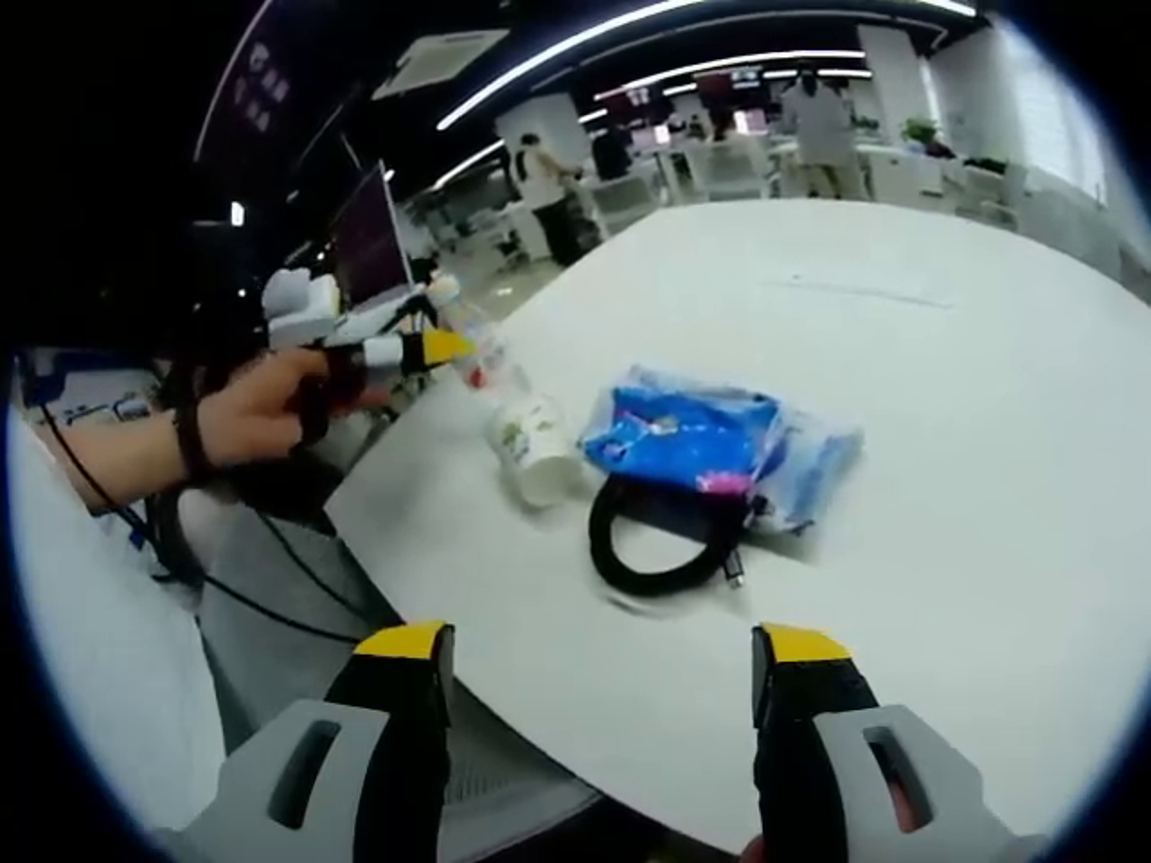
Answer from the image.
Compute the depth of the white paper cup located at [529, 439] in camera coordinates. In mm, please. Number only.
298

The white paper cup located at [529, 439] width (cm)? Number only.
6.1

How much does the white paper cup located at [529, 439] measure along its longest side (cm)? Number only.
9.2

